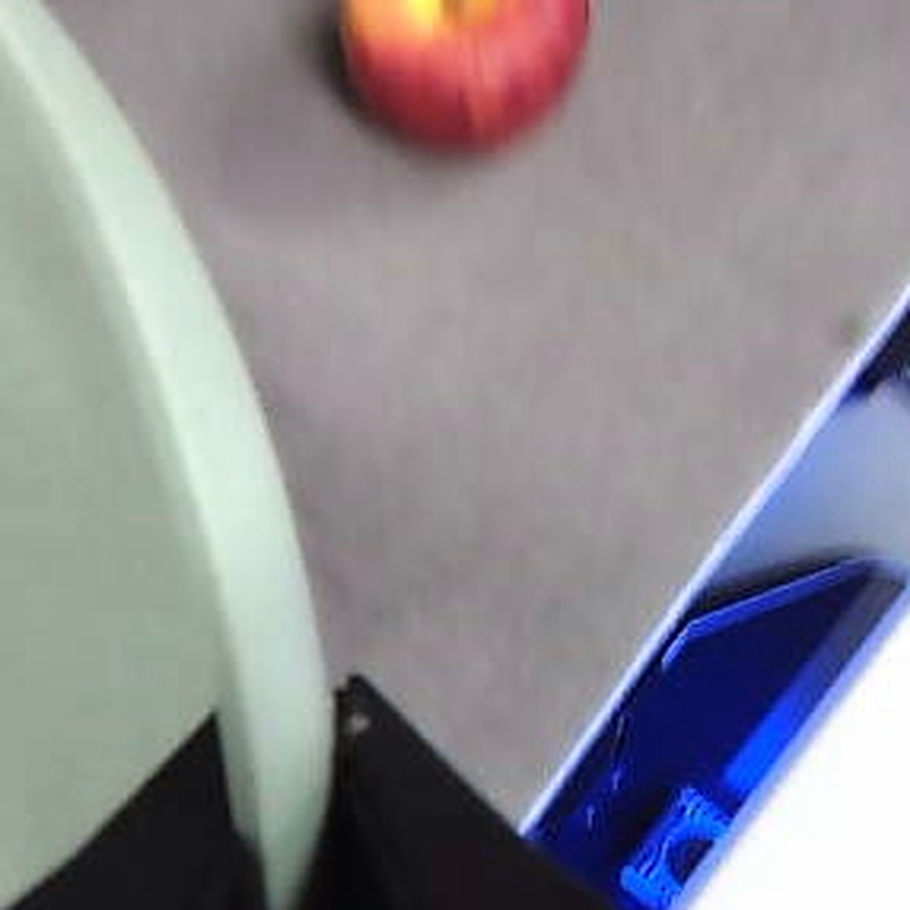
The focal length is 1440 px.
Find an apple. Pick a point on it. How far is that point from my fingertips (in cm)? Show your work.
Where the fingertips would meet: pixel (302, 727), depth ≈ 13.3 cm
Apple: pixel (466, 1), depth ≈ 39.6 cm
Ahead = object depth - fingertip depth = 39.6 - 13.3 = 26.3 cm
Right of the fingertips ≈ 4.4 cm
Down from the fingertips ≈ -14.6 cm
Distance = √(ahead² + right² + down²) = √(26.3² + 4.4² + (-14.6)²) = 30.4 cm
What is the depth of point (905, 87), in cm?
44.5
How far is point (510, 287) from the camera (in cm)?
43.4
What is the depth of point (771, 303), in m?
0.429
